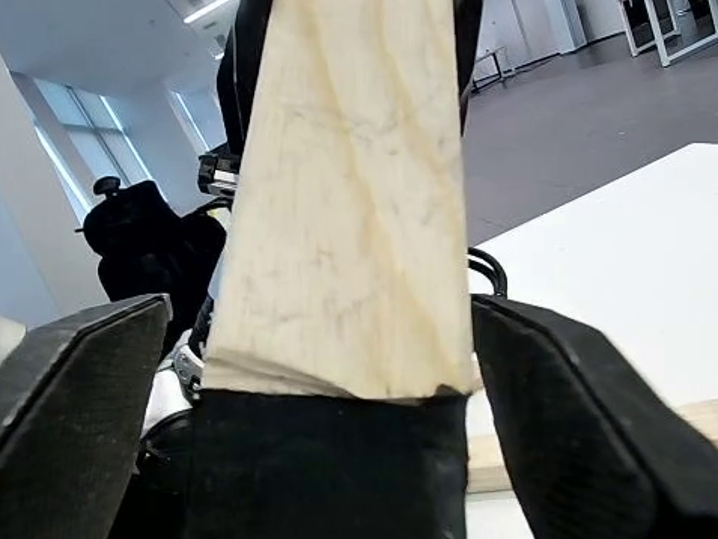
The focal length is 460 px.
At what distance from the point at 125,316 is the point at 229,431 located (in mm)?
32

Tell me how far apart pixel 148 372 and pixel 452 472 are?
63 millimetres

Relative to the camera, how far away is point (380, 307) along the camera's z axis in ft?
0.259

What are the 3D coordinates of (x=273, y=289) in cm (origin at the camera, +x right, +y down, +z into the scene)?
(-1.5, 0.4, 7.8)

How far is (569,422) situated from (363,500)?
32 millimetres

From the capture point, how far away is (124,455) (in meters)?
0.080

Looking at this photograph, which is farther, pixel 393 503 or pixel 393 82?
pixel 393 82

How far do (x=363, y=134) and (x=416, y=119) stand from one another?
0.037ft

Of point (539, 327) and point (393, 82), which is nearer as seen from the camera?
point (539, 327)

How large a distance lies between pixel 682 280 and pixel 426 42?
44.0 centimetres

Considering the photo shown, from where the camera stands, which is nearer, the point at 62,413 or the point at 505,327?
the point at 62,413

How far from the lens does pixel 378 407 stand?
0.072 meters

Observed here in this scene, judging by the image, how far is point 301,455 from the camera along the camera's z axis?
6.9 centimetres

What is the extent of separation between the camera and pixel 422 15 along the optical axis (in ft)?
0.353

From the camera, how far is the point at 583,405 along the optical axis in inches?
2.50

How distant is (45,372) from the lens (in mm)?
60

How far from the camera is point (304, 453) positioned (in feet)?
0.228

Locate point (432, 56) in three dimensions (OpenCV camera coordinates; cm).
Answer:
(1.6, -4.6, 10.2)

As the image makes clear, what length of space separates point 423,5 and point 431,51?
0.57 inches

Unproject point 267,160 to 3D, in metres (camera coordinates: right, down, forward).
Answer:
(-0.018, -0.021, 0.089)

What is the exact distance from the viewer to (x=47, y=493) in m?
0.057
